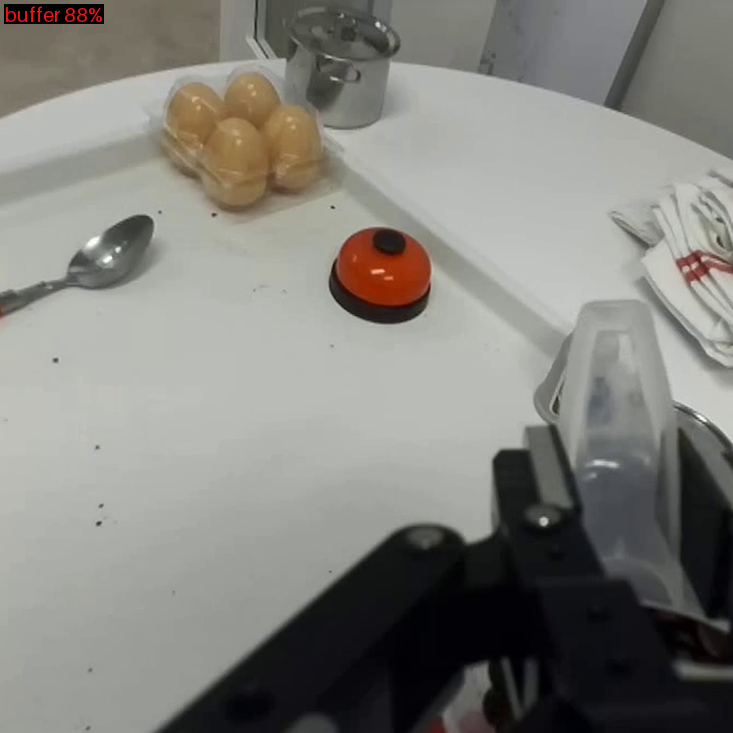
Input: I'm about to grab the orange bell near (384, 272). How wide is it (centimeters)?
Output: Best guess: 6.5 centimeters.
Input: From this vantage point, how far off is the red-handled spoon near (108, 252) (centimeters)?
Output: Close to 50.2 centimeters.
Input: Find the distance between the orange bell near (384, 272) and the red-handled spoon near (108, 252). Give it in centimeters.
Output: Looks like 17.2 centimeters.
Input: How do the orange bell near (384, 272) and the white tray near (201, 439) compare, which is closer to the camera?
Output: The white tray.
